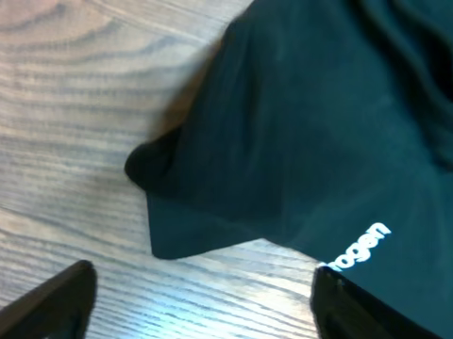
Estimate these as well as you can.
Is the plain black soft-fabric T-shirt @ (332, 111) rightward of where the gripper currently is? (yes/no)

Yes

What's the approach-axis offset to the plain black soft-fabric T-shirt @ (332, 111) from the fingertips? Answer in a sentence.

Ignoring sideways offset, the plain black soft-fabric T-shirt @ (332, 111) is ahead of the fingertips along the approach axis by 9.8 centimeters.

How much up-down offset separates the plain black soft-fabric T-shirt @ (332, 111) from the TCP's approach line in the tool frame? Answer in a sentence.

The TCP, moving up or down in the tool frame to center on the plain black soft-fabric T-shirt @ (332, 111), needs to go 2.6 centimeters up.

